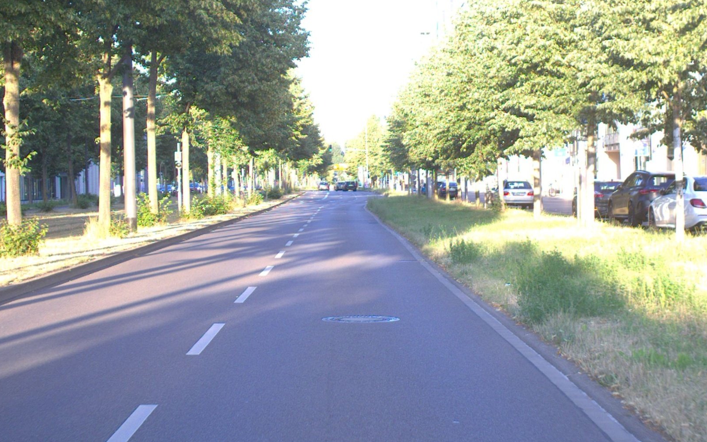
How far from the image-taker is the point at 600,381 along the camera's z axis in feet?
36.4

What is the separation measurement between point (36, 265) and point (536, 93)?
16.5m

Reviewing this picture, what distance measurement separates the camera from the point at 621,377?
35.4ft

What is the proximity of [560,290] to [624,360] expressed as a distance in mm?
6313

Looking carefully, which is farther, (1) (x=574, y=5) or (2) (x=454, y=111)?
(2) (x=454, y=111)

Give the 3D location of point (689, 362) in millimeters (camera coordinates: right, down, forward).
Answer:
(2504, 1046, 11216)

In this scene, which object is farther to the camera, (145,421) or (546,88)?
(546,88)

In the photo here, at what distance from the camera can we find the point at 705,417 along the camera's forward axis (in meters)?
8.91

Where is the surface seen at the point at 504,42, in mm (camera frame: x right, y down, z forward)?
(4604, -5390, 45744)

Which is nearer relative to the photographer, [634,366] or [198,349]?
[634,366]

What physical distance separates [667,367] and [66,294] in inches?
467

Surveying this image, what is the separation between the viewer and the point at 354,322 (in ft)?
54.7

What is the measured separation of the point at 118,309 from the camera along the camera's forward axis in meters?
18.5

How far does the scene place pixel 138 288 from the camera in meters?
22.1

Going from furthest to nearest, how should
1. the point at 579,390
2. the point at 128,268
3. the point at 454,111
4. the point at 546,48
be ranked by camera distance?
the point at 454,111 > the point at 546,48 > the point at 128,268 > the point at 579,390

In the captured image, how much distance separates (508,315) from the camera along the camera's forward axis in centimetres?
1704

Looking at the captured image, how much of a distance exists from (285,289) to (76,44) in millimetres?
8887

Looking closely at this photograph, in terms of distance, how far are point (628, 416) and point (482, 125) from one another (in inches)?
1883

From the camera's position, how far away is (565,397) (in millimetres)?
10678

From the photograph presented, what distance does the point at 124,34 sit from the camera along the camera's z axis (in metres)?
34.2

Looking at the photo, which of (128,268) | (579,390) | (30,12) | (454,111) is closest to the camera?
(579,390)

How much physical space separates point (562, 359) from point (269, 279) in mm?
12044

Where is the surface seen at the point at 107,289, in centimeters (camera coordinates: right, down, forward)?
(-360, 99, 2206)
